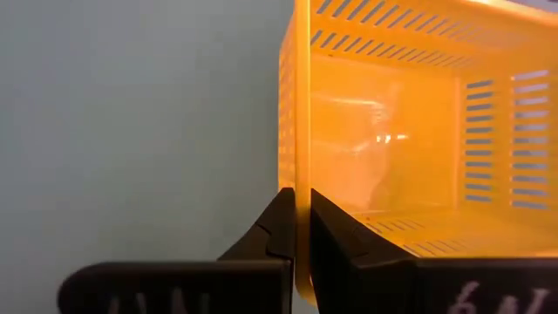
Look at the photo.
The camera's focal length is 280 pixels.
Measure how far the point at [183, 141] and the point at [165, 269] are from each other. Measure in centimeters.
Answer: about 19.0 centimetres
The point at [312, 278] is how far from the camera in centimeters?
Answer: about 8.9 centimetres
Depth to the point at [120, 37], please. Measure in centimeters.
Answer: about 23.0 centimetres
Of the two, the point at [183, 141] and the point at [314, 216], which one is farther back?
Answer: the point at [183, 141]
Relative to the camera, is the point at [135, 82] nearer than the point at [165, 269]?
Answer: no
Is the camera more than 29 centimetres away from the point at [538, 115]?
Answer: no
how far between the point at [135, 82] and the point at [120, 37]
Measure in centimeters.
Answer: about 4.3 centimetres
